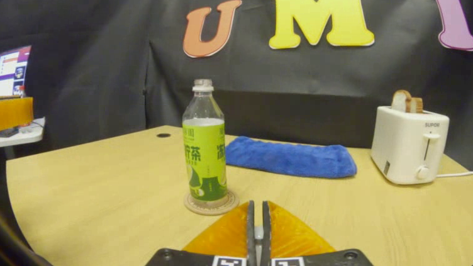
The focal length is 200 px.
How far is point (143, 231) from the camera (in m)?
0.189
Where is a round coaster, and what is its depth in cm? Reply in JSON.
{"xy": [207, 211], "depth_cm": 25.8}
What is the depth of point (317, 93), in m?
0.601
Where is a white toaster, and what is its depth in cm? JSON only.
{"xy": [409, 140], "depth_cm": 30.7}
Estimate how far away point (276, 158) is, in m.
0.479
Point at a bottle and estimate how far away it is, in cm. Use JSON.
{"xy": [202, 118], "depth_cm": 25.0}
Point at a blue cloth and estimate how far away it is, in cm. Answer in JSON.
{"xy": [277, 158], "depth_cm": 47.8}
